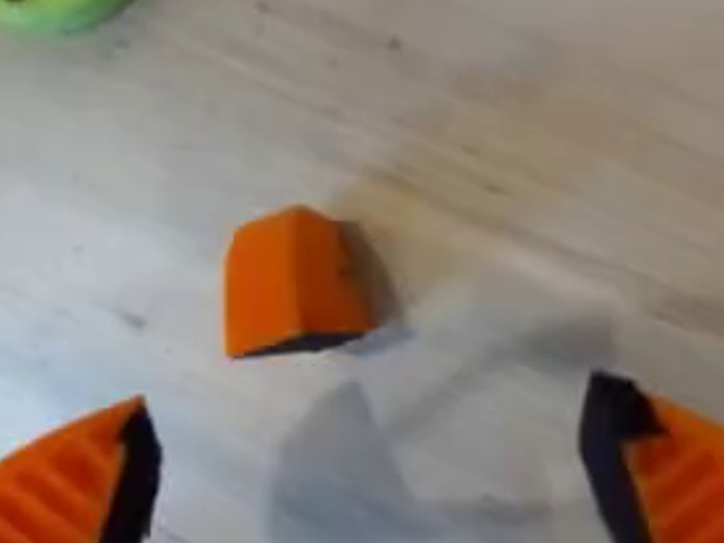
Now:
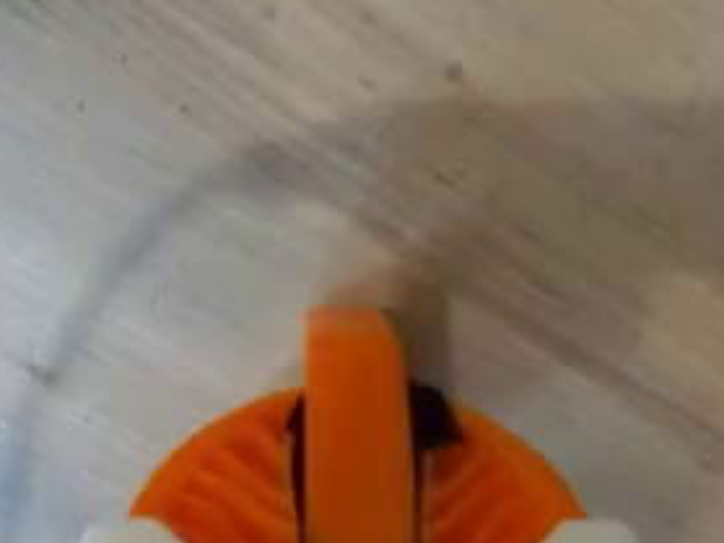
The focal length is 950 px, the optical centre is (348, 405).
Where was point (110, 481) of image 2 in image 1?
[182, 397]
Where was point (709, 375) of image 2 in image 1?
[652, 242]
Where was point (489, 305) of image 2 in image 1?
[459, 215]
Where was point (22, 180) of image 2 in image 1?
[111, 181]
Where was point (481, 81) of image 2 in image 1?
[427, 47]
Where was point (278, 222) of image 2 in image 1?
[292, 179]
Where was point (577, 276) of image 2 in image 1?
[526, 180]
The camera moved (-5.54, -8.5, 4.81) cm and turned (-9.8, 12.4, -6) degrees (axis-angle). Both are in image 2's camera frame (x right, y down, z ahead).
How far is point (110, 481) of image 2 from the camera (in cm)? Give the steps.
Match in image 1: (182, 397)
Lens distortion: small
With the camera's turn undone = (182, 397) rotated by (9.8, -12.4, 6) degrees = (-36, 196)
Disparity in y = 196 - 481 = -285 px
Pixels from centre = 196 - 405 = -209 px
Depth = (focal length * move down - pixels from centre * move ahead) / disparity = (950 * (-8.5) - (-209) * 4.81) / (-285) = (-8075 - (-1005.29)) / (-285) = -7069.71 / (-285) = 24.8 cm
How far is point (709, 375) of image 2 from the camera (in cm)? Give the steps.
Match in image 1: (652, 242)
Lens distortion: small
With the camera's turn undone = (652, 242) rotated by (9.8, -12.4, 6) degrees = (468, 102)
Disparity in y = 102 - 375 = -273 px
Pixels from centre = 102 - 405 = -303 px
Depth = (focal length * move down - pixels from centre * move ahead) / disparity = (950 * (-8.5) - (-303) * 4.81) / (-273) = (-8075 - (-1457.43)) / (-273) = -6617.57 / (-273) = 24.2 cm
